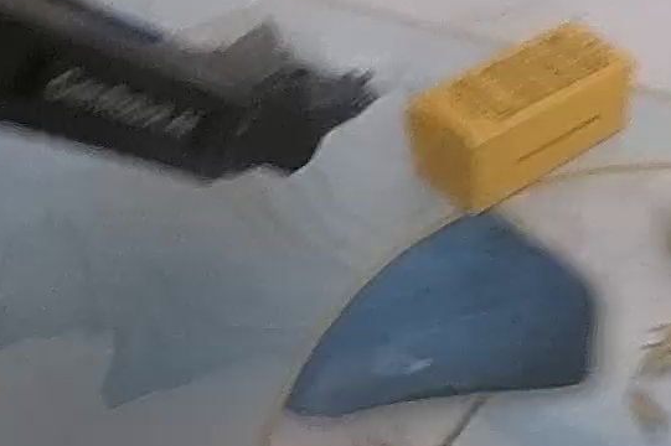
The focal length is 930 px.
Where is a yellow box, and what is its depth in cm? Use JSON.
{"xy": [552, 97], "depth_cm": 28.0}
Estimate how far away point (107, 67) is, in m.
0.145
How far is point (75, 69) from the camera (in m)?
0.142
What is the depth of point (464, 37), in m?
0.358
